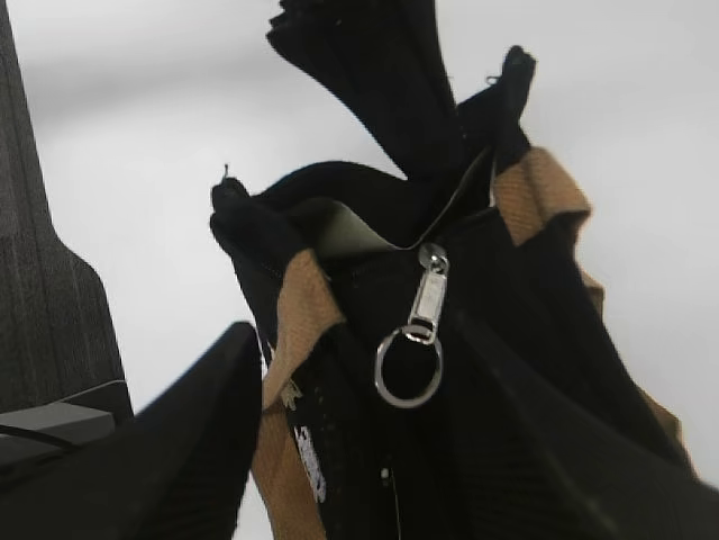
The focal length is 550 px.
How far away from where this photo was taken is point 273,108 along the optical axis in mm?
438

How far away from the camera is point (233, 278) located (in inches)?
15.21

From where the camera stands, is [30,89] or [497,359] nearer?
[497,359]

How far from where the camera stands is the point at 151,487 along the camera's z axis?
0.208 ft

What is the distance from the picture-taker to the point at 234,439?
0.098 meters

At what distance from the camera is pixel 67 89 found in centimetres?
44.5

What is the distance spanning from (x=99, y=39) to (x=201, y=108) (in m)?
0.111

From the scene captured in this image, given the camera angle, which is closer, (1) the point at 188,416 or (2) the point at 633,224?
(1) the point at 188,416

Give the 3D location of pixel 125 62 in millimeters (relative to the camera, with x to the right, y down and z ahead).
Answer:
(-192, -152, 452)

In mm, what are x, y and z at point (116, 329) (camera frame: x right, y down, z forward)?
(-166, 54, 374)

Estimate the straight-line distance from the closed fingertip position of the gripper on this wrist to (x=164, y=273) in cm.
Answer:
30.0

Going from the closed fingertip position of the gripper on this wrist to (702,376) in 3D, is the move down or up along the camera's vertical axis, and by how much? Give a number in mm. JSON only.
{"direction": "down", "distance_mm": 55}

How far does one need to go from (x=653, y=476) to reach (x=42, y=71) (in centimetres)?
51.2

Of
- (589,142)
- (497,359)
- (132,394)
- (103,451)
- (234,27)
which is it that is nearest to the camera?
(103,451)

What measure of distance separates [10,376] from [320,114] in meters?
1.000

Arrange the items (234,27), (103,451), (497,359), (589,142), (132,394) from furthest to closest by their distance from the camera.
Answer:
(234,27) > (589,142) > (132,394) > (497,359) > (103,451)

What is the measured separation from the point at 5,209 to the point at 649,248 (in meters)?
1.286

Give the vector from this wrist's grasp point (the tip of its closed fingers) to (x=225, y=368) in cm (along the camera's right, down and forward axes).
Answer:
(-2.2, -0.5, -2.7)

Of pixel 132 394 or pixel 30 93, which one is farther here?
pixel 30 93

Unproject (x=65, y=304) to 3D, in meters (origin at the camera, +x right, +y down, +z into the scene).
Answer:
(-0.603, 0.111, 1.131)

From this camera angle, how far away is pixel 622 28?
0.431 metres

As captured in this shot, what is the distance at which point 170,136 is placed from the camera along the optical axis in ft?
1.408

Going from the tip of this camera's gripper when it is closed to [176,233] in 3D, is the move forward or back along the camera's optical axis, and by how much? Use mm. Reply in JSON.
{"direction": "forward", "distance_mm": 278}

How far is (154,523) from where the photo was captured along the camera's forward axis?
5.9 cm

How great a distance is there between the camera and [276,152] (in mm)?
422

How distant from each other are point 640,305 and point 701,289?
0.142 feet

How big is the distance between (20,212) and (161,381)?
3.488 ft
